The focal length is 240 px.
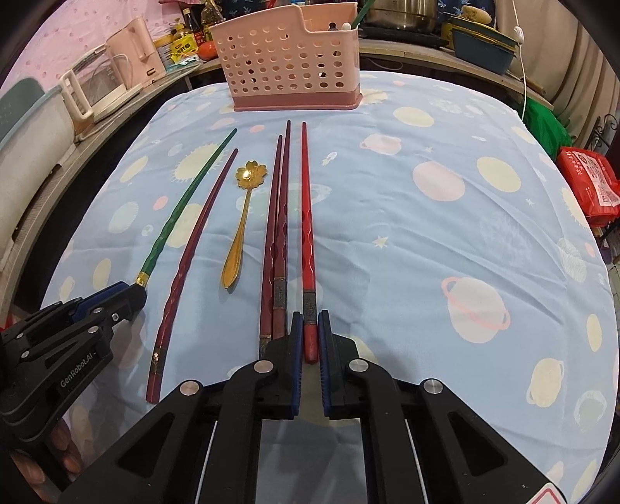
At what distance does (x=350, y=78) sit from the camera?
8.77 inches

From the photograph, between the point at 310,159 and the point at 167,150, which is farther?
the point at 167,150

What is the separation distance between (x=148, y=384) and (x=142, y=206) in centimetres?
18.6

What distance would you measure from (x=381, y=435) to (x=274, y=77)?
341mm

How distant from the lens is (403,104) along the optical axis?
254 millimetres

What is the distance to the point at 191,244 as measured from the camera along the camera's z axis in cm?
16.7

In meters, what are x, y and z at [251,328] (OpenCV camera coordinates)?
(-0.035, 0.039, 0.132)

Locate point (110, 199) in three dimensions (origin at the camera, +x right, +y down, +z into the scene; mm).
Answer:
(-278, -85, 237)

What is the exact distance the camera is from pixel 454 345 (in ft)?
0.363

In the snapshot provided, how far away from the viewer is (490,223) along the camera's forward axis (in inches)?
5.78

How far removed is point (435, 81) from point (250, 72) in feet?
1.112

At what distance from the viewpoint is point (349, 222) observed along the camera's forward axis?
0.526 feet

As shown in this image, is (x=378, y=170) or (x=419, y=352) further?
(x=378, y=170)

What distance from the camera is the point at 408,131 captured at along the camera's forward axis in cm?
21.5

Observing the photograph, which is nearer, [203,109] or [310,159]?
[310,159]

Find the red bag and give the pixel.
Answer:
[593,186]

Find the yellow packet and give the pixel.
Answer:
[182,50]

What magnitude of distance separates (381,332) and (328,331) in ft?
0.119

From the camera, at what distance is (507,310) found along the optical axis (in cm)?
11.3
